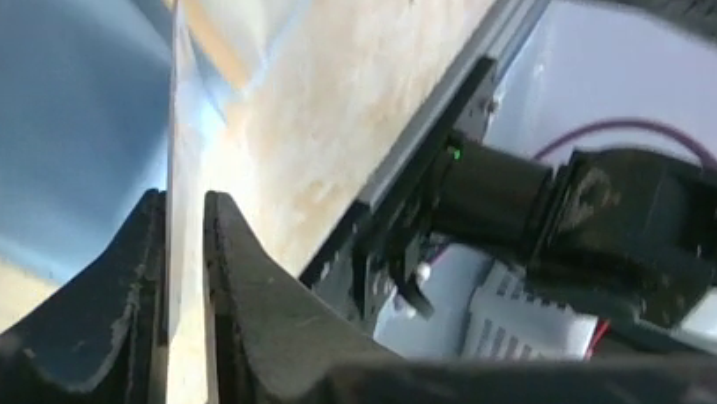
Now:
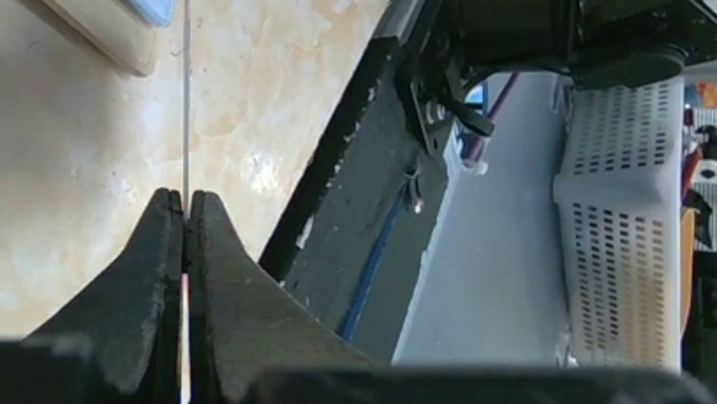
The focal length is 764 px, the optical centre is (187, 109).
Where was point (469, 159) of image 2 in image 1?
[401, 303]
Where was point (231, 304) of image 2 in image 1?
on the gripper
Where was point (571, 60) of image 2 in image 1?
[532, 265]
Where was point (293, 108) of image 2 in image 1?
hidden
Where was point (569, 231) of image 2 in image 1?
[473, 340]
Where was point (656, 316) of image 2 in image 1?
out of view
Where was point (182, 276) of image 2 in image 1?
on the gripper
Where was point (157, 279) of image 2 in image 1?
on the gripper
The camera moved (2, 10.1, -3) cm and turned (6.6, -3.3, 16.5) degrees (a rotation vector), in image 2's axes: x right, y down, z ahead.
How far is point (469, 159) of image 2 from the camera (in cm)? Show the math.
In image 1: (401, 303)
Lens distortion: small
Without the rotation = (401, 303) rotated by (-6.6, 3.3, -16.5) degrees = (519, 323)
Shift in y = 323 - 159 = 164 px
Pixels from centre = 323 - 109 = 214 px
Depth = (focal length * move down - pixels from centre * move ahead) / shift = (764 * 10.1 - 214 * (-3)) / 164 = (7716.4 - (-642)) / 164 = 8358.4 / 164 = 51.0 cm
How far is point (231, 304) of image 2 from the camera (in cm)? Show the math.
In image 1: it moves with the camera, so can't triangulate
Depth by eye ≈ 9.0 cm
